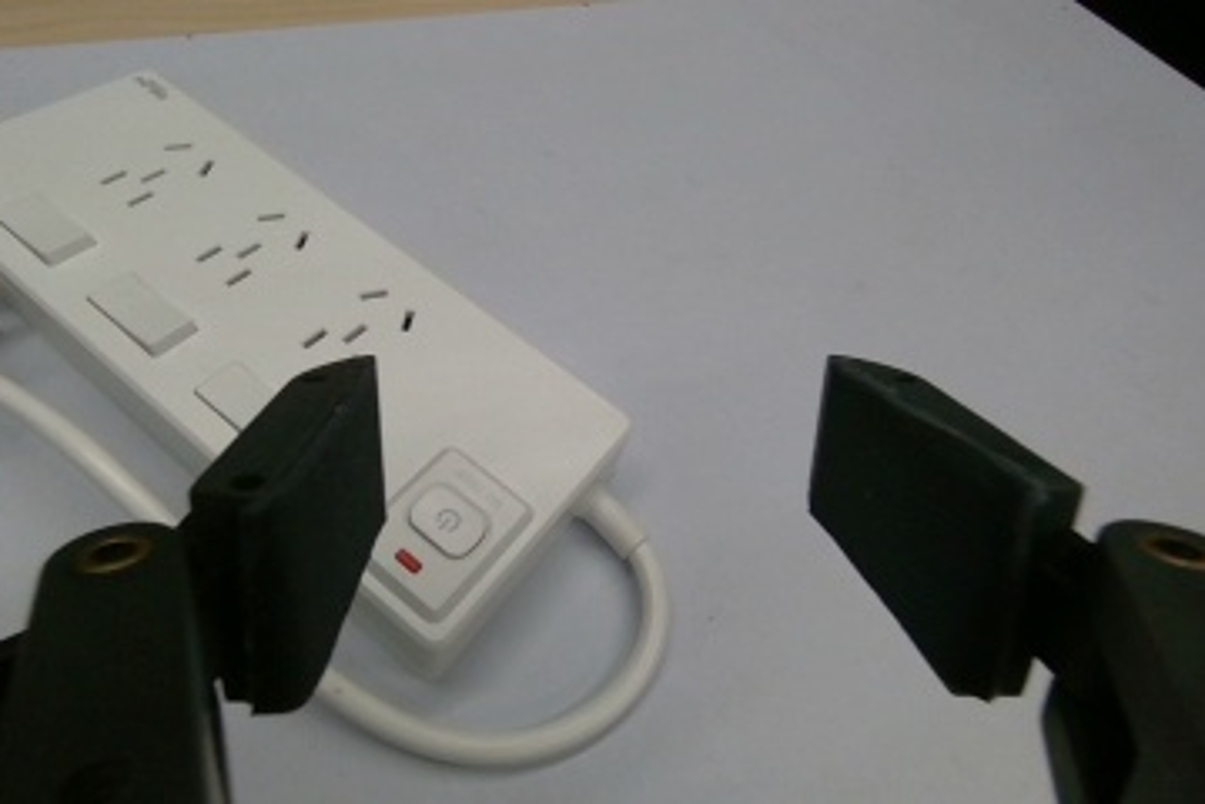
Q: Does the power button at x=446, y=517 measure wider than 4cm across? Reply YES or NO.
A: NO
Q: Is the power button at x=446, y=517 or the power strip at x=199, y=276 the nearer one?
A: the power button
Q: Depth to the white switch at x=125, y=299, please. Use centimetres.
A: 19.8cm
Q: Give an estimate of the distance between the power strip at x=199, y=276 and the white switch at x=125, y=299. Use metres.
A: 0.020m
